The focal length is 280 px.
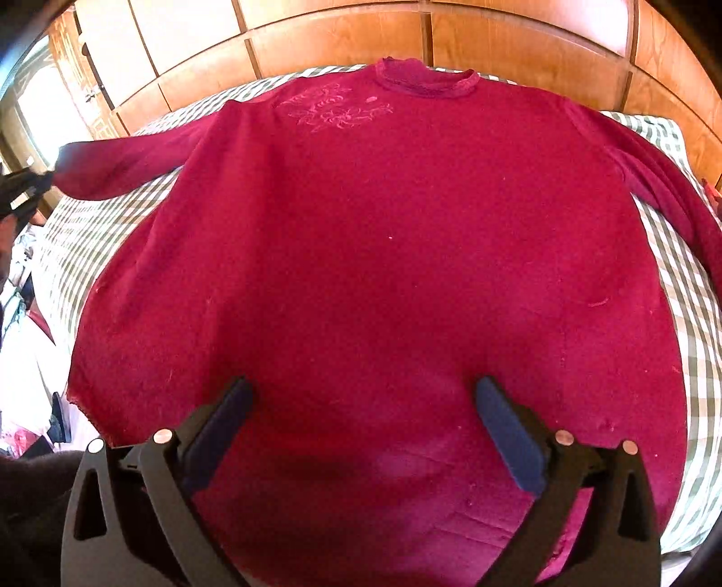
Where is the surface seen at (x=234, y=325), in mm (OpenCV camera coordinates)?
(-57, 9, 117)

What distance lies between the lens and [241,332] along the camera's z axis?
0.379ft

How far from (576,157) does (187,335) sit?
276 millimetres

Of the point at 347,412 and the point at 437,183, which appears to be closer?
the point at 347,412

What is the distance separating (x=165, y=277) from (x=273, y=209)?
7.6cm

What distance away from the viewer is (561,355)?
3.89 inches

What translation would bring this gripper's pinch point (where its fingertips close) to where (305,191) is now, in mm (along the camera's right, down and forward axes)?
(-33, -100, 16)

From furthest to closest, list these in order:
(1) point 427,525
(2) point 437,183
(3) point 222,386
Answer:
(2) point 437,183 → (3) point 222,386 → (1) point 427,525

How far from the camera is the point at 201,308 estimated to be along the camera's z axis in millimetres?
122

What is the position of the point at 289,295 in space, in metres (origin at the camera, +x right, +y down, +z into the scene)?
(-0.032, -0.004, 0.122)

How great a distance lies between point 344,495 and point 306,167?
0.17m

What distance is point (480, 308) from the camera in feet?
0.37

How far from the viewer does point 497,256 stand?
12.0cm

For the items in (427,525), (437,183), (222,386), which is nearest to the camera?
(427,525)

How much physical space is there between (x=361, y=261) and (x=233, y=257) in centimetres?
6.5

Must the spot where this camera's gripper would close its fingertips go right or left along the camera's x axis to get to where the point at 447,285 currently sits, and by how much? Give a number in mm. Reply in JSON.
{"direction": "right", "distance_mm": 36}

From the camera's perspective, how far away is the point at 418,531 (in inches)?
3.24

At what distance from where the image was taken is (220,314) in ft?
0.39

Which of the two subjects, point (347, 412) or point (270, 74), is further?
point (270, 74)

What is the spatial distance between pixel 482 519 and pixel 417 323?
0.09 m

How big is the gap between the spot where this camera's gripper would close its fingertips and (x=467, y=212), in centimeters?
9.9

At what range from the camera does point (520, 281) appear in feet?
0.38

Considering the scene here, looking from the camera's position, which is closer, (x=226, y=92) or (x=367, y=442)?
(x=367, y=442)

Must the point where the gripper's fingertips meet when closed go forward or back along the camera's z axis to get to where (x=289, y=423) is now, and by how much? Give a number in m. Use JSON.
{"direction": "back", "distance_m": 0.027}

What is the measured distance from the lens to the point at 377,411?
10.1 cm

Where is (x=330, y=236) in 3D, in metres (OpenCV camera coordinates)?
(-0.015, -0.033, 0.132)

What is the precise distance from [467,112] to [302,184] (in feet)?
0.46
